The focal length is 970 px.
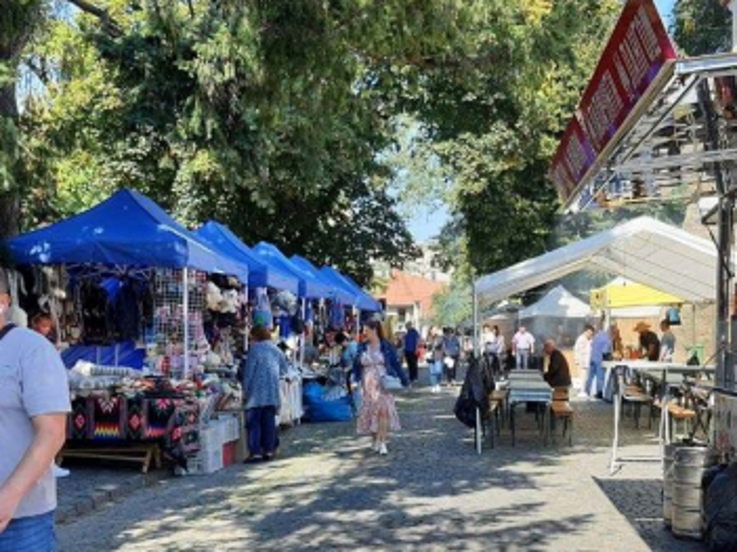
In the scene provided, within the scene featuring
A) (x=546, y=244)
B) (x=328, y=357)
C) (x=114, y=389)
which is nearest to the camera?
(x=114, y=389)

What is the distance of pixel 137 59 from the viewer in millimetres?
13999

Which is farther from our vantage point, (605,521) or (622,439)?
(622,439)

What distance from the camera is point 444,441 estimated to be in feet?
44.0

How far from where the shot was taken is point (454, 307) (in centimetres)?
7436

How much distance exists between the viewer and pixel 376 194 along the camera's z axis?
98.0ft

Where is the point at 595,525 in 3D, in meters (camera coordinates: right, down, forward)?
(1.86, 2.05, 7.72)

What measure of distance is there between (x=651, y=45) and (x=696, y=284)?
1317 centimetres

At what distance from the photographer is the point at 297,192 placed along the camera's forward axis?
23.7m

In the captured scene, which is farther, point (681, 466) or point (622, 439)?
point (622, 439)

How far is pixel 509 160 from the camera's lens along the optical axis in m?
28.3

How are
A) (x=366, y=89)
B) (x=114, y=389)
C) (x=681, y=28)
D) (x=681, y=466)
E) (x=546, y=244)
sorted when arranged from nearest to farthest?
(x=681, y=466)
(x=114, y=389)
(x=366, y=89)
(x=546, y=244)
(x=681, y=28)

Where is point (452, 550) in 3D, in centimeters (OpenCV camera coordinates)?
(61, 200, 687)

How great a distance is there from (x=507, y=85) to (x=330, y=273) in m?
10.7

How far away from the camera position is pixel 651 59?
430 centimetres

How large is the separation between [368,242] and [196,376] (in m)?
18.0

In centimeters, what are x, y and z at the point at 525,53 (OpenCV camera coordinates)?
(199, -278, 1224)

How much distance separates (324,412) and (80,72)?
707cm

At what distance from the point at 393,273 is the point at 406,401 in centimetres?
1503

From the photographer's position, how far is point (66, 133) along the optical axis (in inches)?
578

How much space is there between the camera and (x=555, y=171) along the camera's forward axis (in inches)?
308

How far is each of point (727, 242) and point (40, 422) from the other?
21.2ft

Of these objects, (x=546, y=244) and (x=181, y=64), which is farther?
(x=546, y=244)
